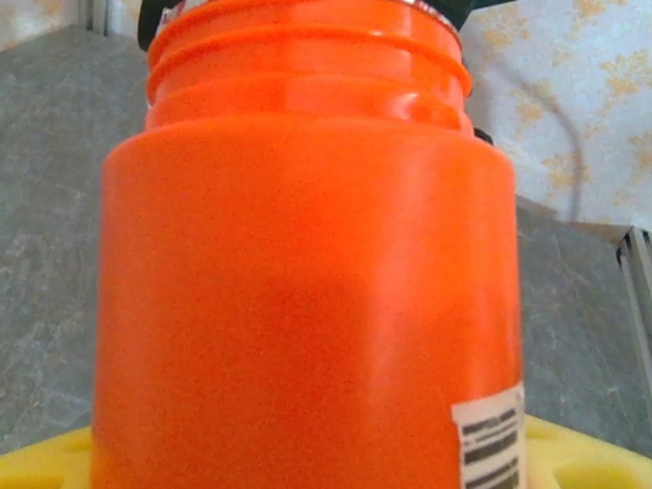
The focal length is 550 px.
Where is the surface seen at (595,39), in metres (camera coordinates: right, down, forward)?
(0.281, -0.214, 0.577)

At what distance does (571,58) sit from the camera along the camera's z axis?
592 millimetres

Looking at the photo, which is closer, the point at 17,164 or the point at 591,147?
the point at 17,164

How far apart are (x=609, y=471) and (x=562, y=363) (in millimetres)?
432

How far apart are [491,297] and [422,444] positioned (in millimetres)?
17

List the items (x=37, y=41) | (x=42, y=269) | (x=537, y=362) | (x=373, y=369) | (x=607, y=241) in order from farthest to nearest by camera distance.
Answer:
(x=607, y=241)
(x=37, y=41)
(x=537, y=362)
(x=42, y=269)
(x=373, y=369)

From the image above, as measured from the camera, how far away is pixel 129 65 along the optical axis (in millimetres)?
635

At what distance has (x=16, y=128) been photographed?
19.24 inches

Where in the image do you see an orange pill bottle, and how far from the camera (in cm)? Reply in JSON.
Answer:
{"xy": [302, 317], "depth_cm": 4.9}

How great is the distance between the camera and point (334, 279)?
50mm

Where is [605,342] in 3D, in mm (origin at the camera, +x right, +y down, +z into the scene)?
(247, 87, 496)

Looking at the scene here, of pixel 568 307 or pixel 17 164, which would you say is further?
pixel 568 307

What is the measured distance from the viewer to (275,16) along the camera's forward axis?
57 mm

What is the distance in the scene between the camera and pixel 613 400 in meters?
0.445

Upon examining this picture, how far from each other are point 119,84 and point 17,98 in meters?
0.109

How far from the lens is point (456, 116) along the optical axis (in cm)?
6.4

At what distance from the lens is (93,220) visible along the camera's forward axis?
43.2 centimetres
